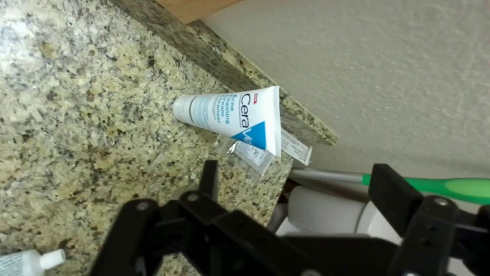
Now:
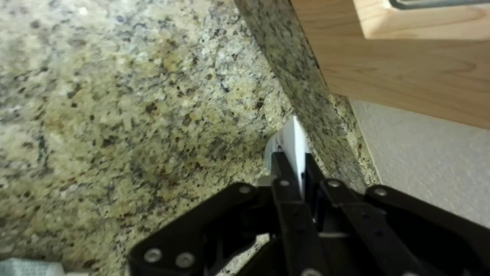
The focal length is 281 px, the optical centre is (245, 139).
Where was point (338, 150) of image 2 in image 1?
[232, 75]
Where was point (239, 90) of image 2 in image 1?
[125, 56]
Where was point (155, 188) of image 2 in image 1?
[90, 162]
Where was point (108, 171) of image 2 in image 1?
[40, 161]
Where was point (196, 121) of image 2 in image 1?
[99, 94]
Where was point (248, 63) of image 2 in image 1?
[123, 30]
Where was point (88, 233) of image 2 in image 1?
[48, 219]
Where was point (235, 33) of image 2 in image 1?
[97, 7]
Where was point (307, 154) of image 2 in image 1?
moved
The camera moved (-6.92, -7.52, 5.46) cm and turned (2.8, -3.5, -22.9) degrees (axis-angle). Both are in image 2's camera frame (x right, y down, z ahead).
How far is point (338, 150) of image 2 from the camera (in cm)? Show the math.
Same point in image 1: (232, 75)
Lens distortion: small
With the camera's turn undone = (232, 75) rotated by (-2.8, 3.5, 22.9) degrees = (272, 92)
Disparity in x = 272 - 338 = -66 px
Pixels from centre = 272 - 245 = 27 px
Depth = (focal length · move right - pixels from centre · move ahead) / disparity = (281 · (-6.92) - 27 · 5.46) / (-66) = (-1944.52 - 147.42) / (-66) = -2091.94 / (-66) = 31.7 cm
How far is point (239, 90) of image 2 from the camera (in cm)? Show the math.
Same point in image 1: (125, 56)
Lens distortion: small
With the camera's turn undone = (125, 56) rotated by (-2.8, 3.5, 22.9) degrees = (183, 37)
Disparity in x = 183 - 239 = -56 px
Pixels from centre = 183 - 245 = -62 px
Depth = (focal length · move right - pixels from centre · move ahead) / disparity = (281 · (-6.92) - (-62) · 5.46) / (-56) = (-1944.52 - (-338.52)) / (-56) = -1606 / (-56) = 28.7 cm
